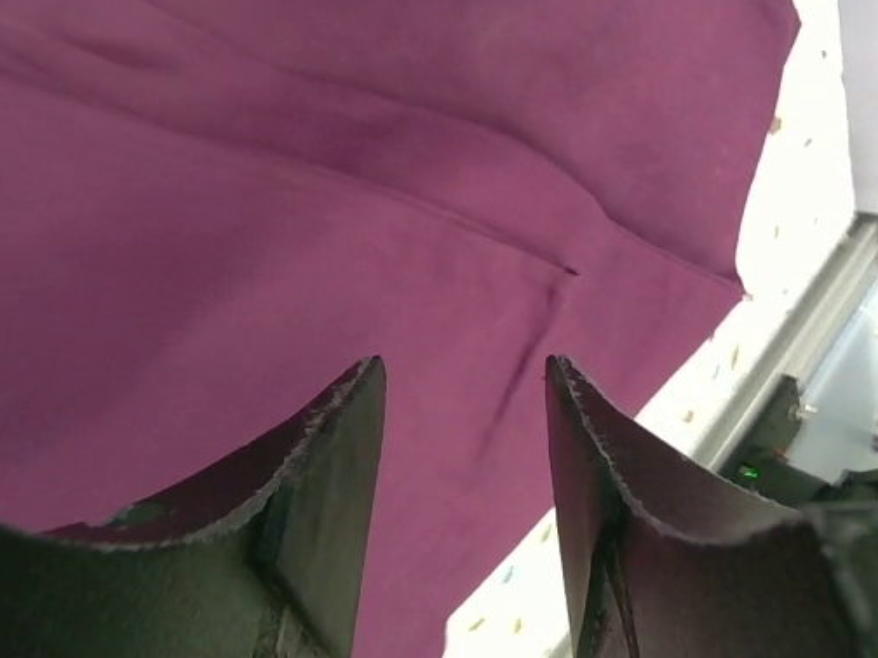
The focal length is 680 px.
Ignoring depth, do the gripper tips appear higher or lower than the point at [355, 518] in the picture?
higher
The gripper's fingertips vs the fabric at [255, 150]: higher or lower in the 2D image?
lower
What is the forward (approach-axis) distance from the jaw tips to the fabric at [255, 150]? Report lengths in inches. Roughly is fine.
3
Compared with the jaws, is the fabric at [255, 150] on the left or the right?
left
